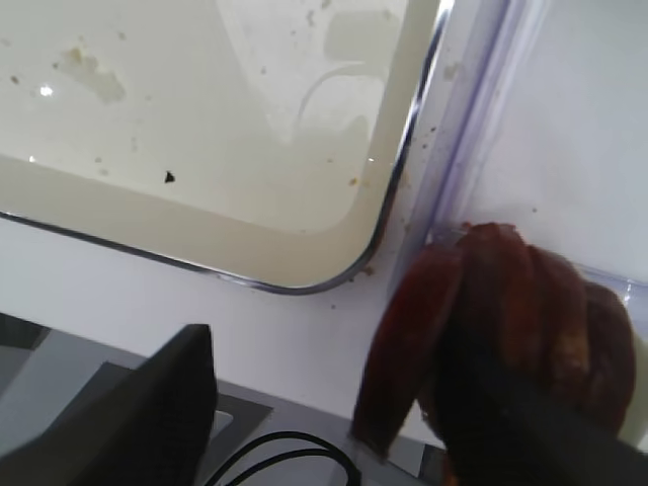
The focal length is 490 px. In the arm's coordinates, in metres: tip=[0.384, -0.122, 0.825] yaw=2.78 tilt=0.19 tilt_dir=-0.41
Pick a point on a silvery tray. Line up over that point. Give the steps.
Silvery tray: at (204, 243)
Going straight down, the gripper lands at: (347, 293)
Error right in the picture ≈ -0.049 m
Error up in the picture ≈ 0.010 m
Picture right, in the arm's axes = (cos(yaw), sin(yaw)) = (cos(2.78), sin(2.78)) = (-0.935, 0.354)
Picture up, in the arm's axes = (-sin(yaw), cos(yaw)) = (-0.354, -0.935)
Move = error right · picture right + error up · picture up = -0.049 · (-0.935, 0.354) + 0.010 · (-0.354, -0.935) = (0.042, -0.027) m
Goal = tip + move = (0.384, -0.122) + (0.042, -0.027) = (0.426, -0.149) m
Distance to move = √(0.042² + (-0.027)²) = 0.050 m
Lined up before the move (within 0.02 m)? 0.050 ≥ 0.02, so no
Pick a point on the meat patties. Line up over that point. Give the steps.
Meat patties: at (506, 324)
Going straight down, the gripper lands at: (347, 293)
Error right in the picture ≈ 0.039 m
Error up in the picture ≈ 0.019 m (as if seen from straight overhead; perspective puts the point's pixel below the landing spot)
Picture right, in the arm's axes = (cos(yaw), sin(yaw)) = (cos(2.78), sin(2.78)) = (-0.935, 0.354)
Picture up, in the arm's axes = (-sin(yaw), cos(yaw)) = (-0.354, -0.935)
Move = error right · picture right + error up · picture up = 0.039 · (-0.935, 0.354) + 0.019 · (-0.354, -0.935) = (-0.043, -0.004) m
Goal = tip + move = (0.384, -0.122) + (-0.043, -0.004) = (0.341, -0.126) m
Distance to move = √((-0.043)² + (-0.004)²) = 0.043 m
Lined up before the move (within 0.02 m)? 0.043 ≥ 0.02, so no
